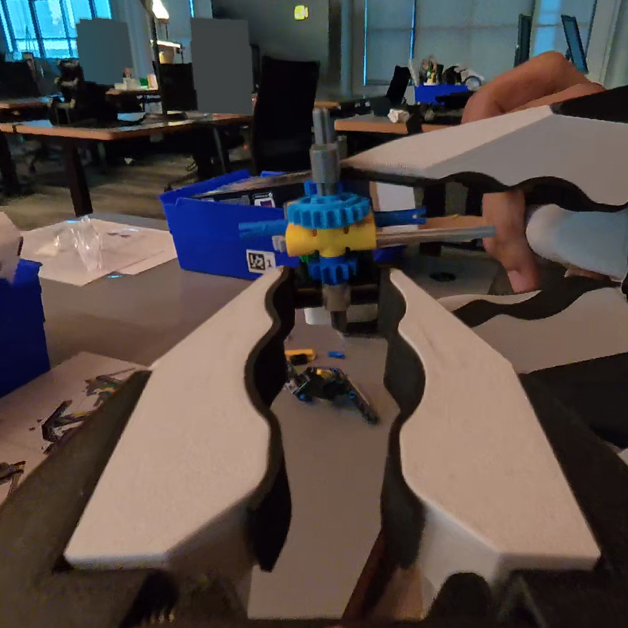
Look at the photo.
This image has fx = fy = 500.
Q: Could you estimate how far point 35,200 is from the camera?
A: 4.083 m
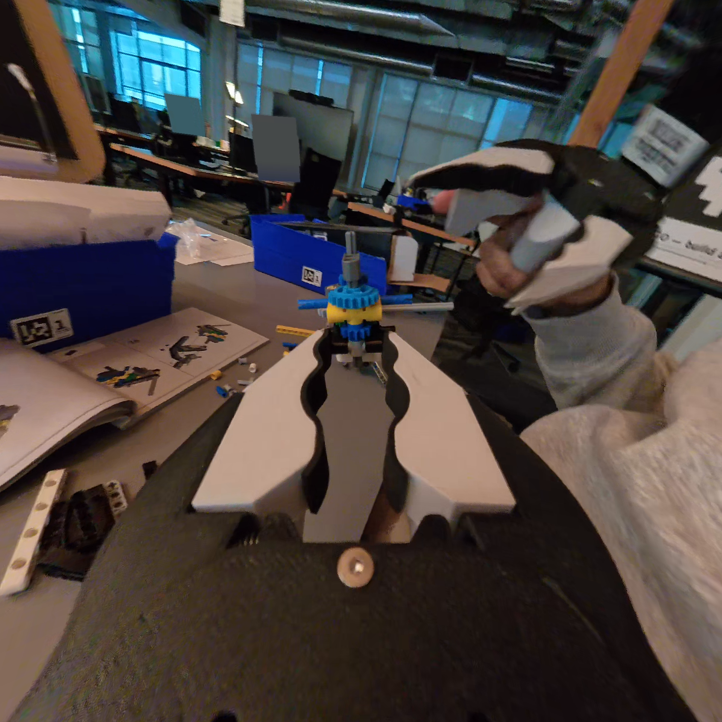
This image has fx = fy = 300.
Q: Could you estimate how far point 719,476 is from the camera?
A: 0.146 m
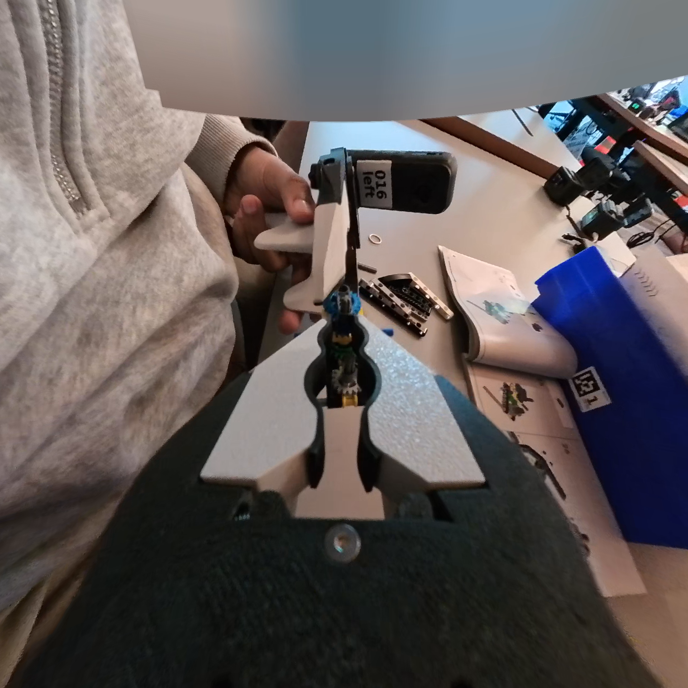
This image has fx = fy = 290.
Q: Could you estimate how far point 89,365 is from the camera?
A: 0.118 m
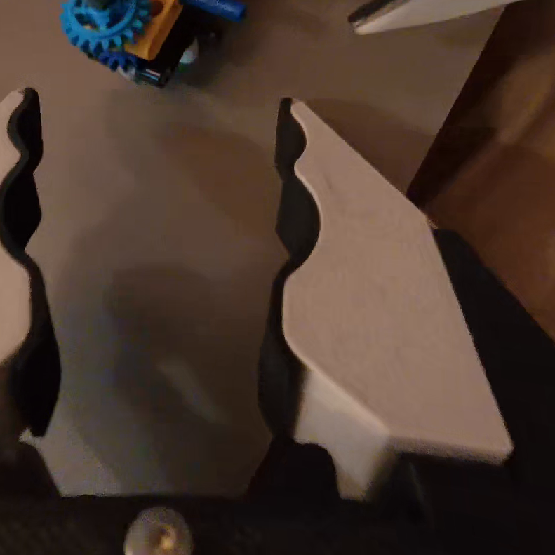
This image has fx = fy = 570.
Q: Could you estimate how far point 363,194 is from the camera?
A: 0.103 m
